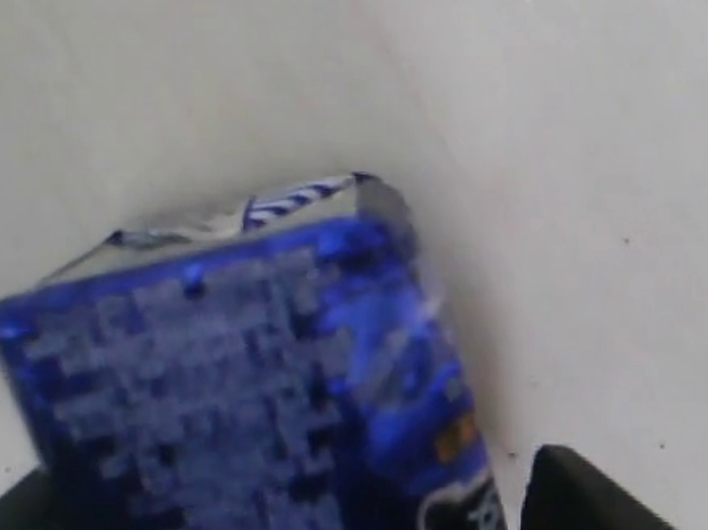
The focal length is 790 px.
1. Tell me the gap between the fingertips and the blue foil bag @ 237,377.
Approx. 2.0in.
